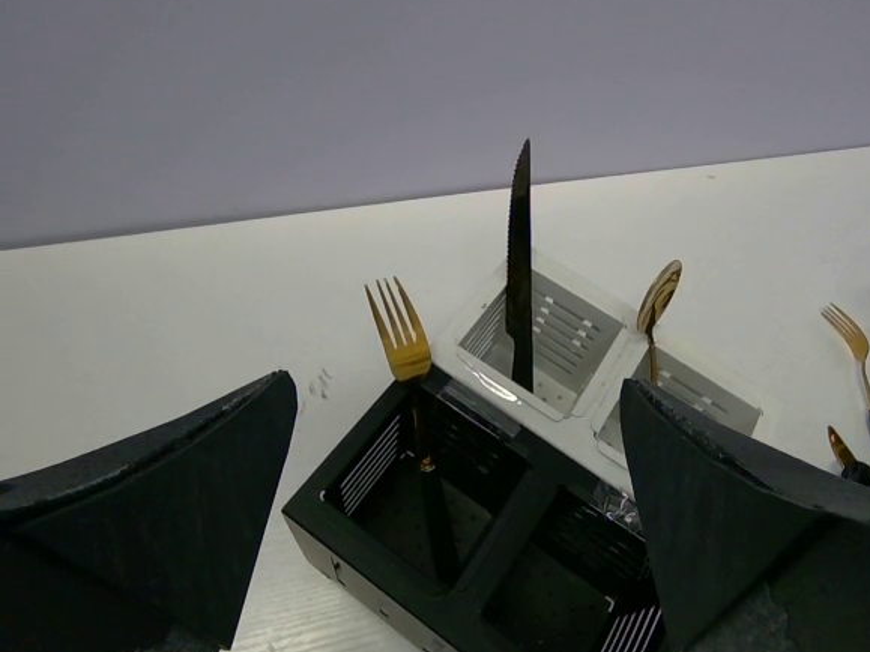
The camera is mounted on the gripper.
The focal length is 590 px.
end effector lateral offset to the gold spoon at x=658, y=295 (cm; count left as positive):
-10.5
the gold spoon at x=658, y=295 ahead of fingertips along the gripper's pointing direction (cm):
13.8
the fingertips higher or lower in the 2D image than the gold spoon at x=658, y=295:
lower
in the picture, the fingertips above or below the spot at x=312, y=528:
above
